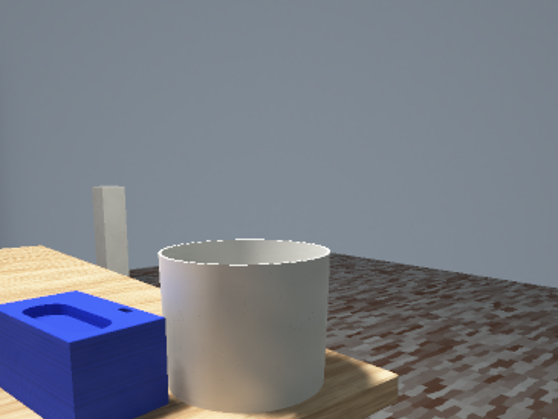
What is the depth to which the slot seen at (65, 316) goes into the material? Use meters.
Approximately 0.01m
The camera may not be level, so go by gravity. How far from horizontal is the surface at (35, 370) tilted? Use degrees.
Approximately 90 degrees
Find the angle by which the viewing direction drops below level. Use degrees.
Approximately 4 degrees
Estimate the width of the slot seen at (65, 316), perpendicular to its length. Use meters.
Approximately 0.04m
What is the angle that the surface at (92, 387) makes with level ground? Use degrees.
Approximately 90 degrees
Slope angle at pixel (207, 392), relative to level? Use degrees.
Approximately 88 degrees
